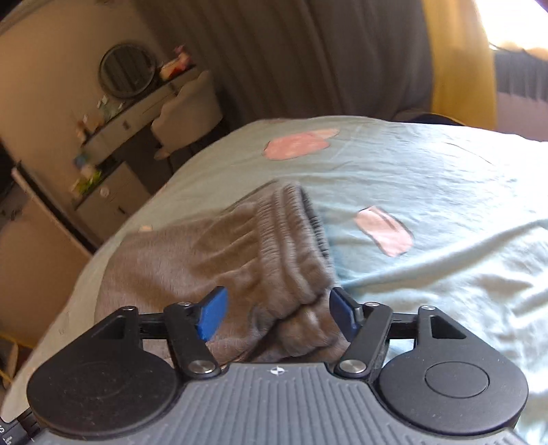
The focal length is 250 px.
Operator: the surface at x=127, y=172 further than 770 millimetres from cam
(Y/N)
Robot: Y
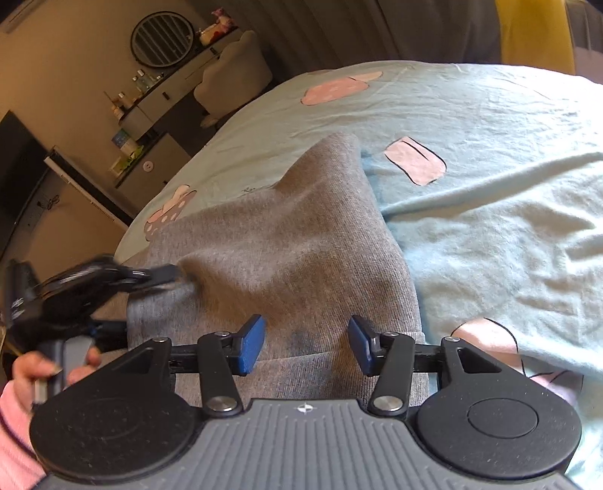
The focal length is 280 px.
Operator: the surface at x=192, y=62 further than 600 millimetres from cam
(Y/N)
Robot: Y
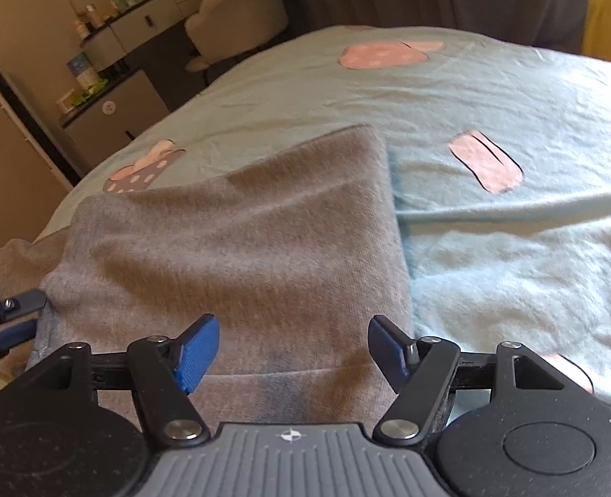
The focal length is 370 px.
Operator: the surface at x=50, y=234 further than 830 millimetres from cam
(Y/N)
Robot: N
